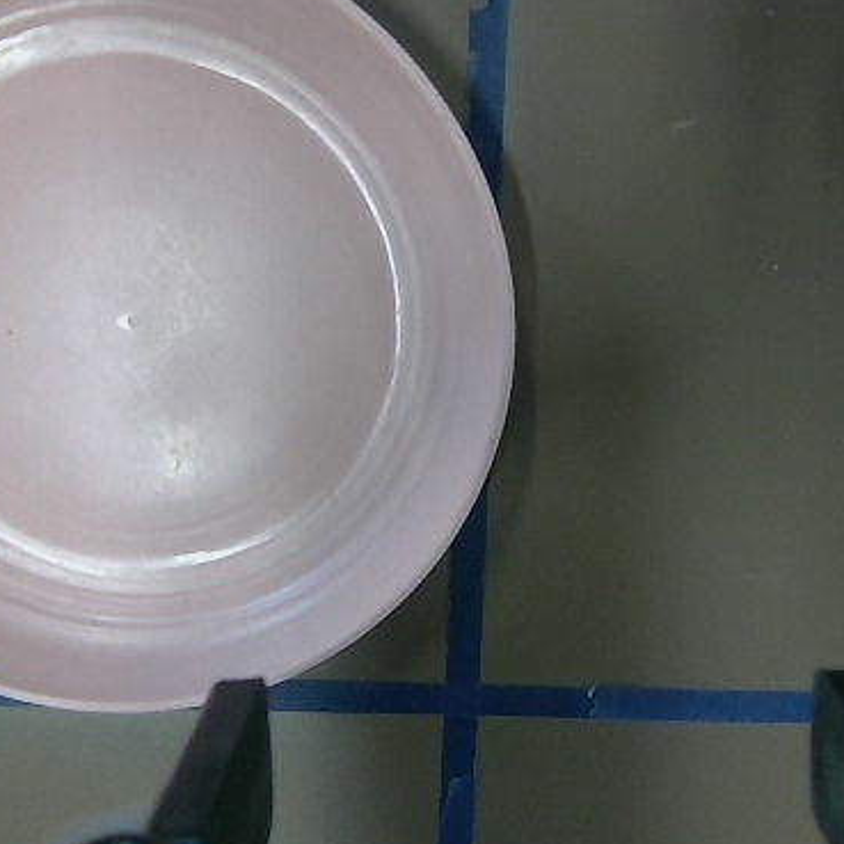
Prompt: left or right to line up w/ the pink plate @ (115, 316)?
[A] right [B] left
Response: [B] left

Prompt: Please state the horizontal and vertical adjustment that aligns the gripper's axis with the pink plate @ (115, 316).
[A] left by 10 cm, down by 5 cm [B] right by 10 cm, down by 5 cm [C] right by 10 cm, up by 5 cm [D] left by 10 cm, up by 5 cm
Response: [D] left by 10 cm, up by 5 cm

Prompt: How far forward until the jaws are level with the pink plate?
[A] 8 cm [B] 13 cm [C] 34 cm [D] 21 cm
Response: [B] 13 cm

